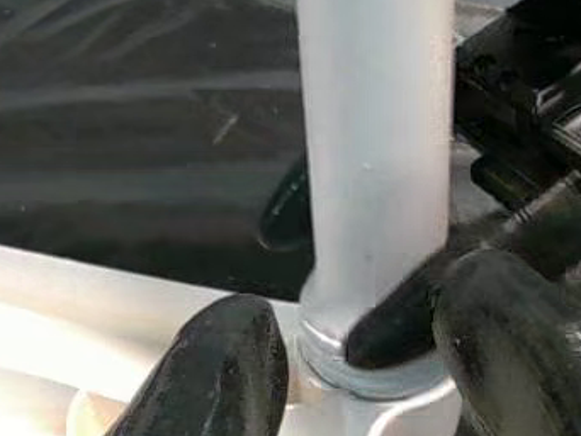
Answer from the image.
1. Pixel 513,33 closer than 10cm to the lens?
No.
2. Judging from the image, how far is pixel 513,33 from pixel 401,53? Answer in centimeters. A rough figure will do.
Approximately 6cm.
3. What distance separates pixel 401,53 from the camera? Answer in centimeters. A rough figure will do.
About 15cm.
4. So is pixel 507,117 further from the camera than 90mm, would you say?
Yes.
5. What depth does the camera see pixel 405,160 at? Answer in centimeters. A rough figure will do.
I'd say 16cm.
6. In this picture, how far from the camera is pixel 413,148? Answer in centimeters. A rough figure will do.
About 16cm from the camera.
